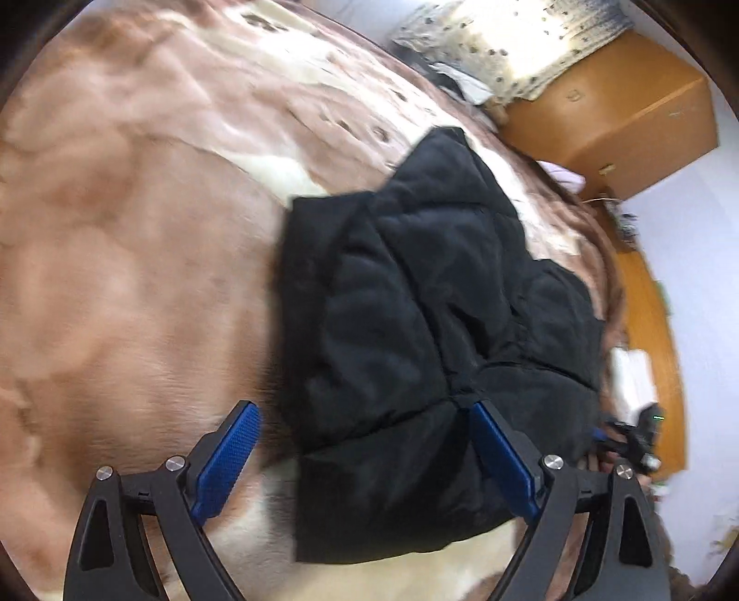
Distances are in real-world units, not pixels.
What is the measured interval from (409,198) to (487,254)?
54mm

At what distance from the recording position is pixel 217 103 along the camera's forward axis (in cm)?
17.2

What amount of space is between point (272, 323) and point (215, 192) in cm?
9.5

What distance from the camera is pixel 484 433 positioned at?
0.098 m

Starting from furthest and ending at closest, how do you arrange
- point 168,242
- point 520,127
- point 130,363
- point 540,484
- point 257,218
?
point 520,127 → point 257,218 → point 168,242 → point 130,363 → point 540,484

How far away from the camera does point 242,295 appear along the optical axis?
150 millimetres

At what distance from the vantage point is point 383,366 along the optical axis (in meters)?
0.121

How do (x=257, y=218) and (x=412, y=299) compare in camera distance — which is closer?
(x=412, y=299)

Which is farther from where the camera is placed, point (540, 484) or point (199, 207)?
point (199, 207)

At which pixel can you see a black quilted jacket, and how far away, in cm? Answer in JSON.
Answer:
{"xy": [416, 324], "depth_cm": 12.7}

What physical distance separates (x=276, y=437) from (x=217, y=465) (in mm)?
70

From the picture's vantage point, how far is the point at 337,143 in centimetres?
25.8

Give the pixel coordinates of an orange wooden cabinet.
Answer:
[614, 116]

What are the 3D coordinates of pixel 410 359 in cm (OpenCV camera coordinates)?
(1.9, 1.6, 12.3)

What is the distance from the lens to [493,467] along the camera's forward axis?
0.285ft

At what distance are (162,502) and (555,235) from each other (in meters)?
1.175

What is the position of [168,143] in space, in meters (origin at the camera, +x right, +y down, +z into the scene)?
(-0.135, -0.123, 0.129)

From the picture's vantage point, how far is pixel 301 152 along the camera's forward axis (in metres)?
0.224

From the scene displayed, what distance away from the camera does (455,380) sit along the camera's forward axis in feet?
0.431
